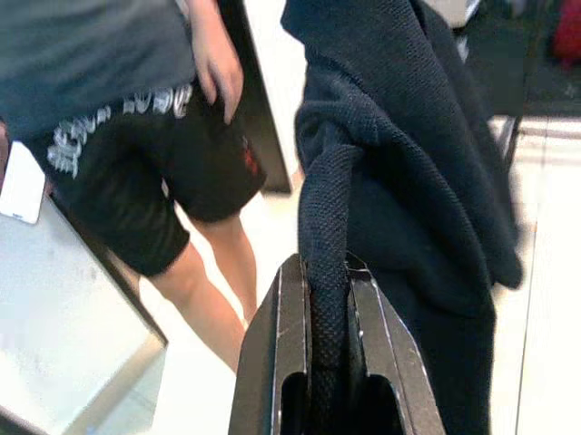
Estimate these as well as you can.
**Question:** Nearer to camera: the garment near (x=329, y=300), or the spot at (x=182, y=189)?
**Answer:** The garment near (x=329, y=300)

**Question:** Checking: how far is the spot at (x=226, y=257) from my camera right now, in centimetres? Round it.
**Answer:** 83 cm

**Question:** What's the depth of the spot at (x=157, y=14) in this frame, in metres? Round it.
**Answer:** 0.52 m

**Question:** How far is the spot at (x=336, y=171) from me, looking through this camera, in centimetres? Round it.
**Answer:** 10 cm

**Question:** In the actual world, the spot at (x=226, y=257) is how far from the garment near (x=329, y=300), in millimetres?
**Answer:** 765 mm

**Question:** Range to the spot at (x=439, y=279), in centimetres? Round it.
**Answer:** 12 cm

